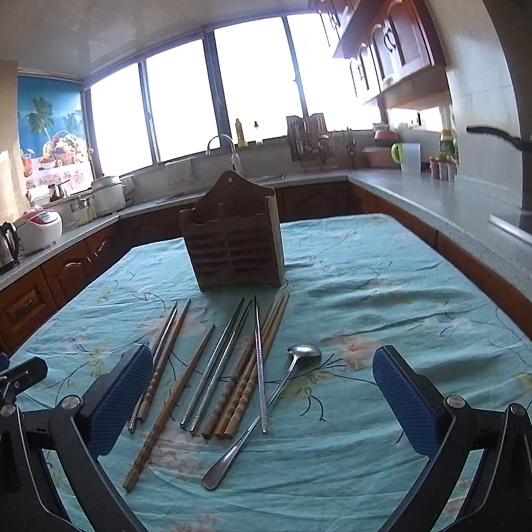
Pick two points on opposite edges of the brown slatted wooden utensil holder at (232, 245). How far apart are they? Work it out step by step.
Real size: about 19.2 cm
Edges: (224, 171), (236, 286)
Size in the image = sqrt((236 - 224)^2 + (286 - 171)^2) = 116 px
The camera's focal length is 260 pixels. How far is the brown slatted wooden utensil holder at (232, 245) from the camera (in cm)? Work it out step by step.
Distance = focal length * real size / size in the image = 260 * 19.2 / 116 = 43.0 cm
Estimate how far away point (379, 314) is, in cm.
29.3
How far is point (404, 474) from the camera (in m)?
0.12
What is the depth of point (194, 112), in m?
1.86
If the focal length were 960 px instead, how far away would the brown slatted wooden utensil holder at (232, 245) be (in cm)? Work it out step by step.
Distance = focal length * real size / size in the image = 960 * 19.2 / 116 = 158.9 cm
